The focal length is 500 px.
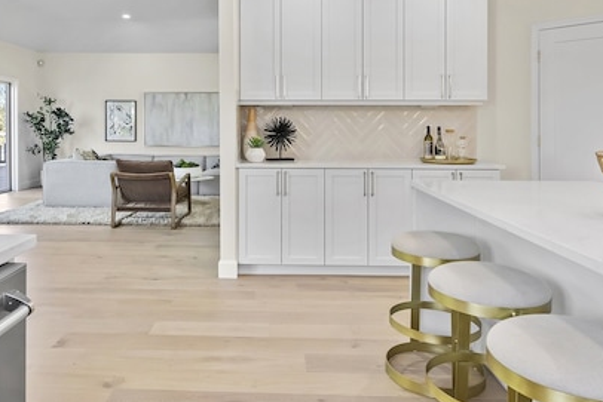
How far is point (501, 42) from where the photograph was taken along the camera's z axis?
4.27 meters

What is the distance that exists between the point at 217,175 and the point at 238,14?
398 cm

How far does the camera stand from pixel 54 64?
889 centimetres

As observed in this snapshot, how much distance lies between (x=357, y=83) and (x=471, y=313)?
104 inches

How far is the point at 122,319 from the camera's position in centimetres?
296

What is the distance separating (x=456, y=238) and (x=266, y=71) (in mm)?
2207

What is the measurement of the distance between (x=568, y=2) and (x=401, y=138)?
66.1 inches

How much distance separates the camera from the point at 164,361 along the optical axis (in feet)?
8.08

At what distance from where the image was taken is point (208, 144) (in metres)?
9.35

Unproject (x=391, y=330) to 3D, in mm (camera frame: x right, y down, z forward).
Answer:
(495, 718, 2953)

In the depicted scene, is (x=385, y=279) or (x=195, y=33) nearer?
(x=385, y=279)

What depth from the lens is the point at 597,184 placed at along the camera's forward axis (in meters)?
2.48

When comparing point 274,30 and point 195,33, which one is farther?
point 195,33

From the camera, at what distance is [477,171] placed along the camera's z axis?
3.96 metres

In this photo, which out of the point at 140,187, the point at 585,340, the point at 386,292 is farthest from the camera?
the point at 140,187

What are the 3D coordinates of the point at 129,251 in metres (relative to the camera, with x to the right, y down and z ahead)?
(-1.60, 0.46, 4.57)

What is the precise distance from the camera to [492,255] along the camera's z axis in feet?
8.05

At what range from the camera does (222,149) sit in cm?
382

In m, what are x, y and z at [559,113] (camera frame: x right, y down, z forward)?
(2.08, -0.72, 4.21)

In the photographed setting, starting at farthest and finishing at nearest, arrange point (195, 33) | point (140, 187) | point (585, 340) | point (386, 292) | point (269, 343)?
point (195, 33) → point (140, 187) → point (386, 292) → point (269, 343) → point (585, 340)

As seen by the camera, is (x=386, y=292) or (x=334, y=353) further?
(x=386, y=292)

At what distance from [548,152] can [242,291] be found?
2.76 meters

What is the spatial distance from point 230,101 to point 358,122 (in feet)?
3.96
